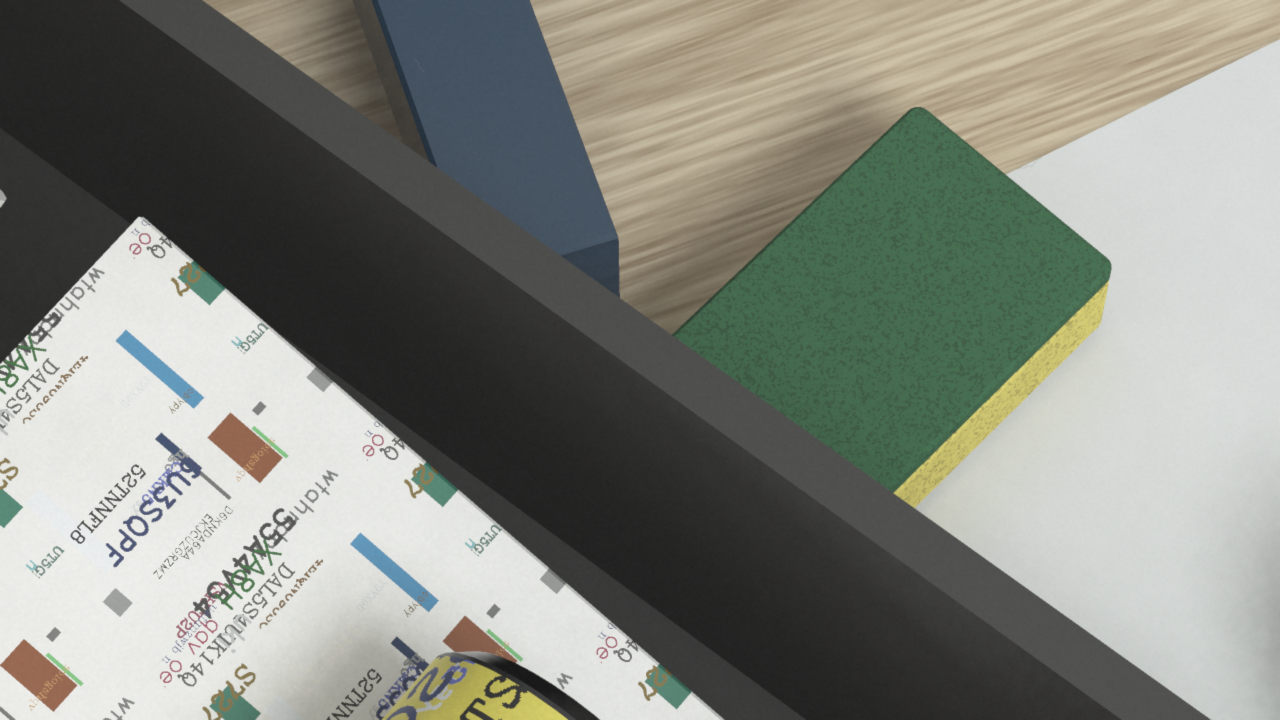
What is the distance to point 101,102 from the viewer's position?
3.284 feet

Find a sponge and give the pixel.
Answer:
(907, 307)

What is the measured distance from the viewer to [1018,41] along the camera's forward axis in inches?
42.39

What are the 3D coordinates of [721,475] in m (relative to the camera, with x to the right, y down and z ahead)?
(0.016, 0.023, 0.920)

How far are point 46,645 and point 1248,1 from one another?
0.341 meters

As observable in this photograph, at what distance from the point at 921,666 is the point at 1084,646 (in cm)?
5.3

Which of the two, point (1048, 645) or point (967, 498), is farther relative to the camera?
point (967, 498)

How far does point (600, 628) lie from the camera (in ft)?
3.055

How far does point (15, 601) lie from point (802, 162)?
0.241m

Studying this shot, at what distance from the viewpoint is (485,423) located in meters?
0.993

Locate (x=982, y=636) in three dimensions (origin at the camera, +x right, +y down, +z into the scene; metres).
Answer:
(0.066, 0.053, 0.892)

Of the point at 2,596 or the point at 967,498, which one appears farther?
the point at 967,498

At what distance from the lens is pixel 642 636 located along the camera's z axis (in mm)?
1010

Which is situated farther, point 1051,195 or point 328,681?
point 1051,195

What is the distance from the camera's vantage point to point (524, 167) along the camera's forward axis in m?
1.019

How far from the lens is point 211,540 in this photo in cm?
92.0

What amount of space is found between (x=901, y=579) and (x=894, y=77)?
20.6cm

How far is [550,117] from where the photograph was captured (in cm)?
102.4
